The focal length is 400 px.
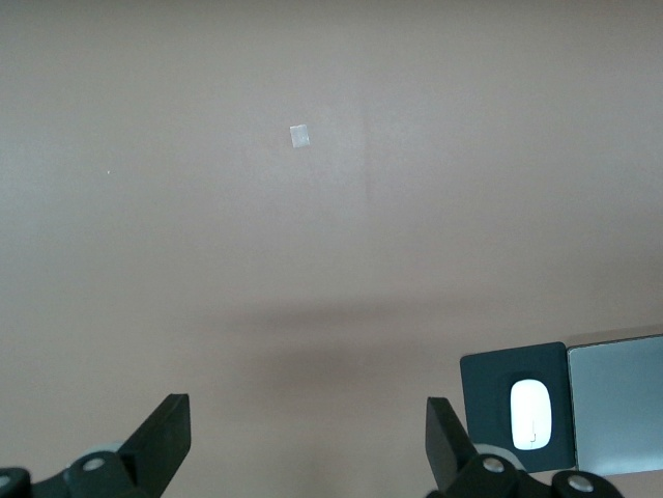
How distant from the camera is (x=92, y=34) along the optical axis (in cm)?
56.9

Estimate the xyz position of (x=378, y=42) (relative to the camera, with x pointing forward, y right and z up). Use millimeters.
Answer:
(565, 62, 299)

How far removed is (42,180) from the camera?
1.942ft

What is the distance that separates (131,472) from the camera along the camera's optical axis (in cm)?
11.6

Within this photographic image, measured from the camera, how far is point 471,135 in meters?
0.58

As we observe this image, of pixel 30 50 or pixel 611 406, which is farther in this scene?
pixel 611 406

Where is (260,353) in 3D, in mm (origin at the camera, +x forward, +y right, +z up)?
(615, -114, -153)

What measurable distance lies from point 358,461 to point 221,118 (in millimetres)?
563

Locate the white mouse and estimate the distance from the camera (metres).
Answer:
(531, 413), 0.605 metres

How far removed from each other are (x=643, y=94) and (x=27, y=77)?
886 millimetres

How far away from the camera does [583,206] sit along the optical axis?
23.13 inches

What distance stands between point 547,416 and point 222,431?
1.648 feet

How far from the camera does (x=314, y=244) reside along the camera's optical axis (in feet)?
1.96

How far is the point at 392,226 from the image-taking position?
0.59 meters

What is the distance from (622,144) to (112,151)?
2.442 feet

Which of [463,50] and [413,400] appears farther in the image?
[413,400]

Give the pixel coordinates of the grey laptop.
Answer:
(620, 399)

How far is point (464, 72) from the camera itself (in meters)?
0.57

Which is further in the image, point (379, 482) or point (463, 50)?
point (379, 482)
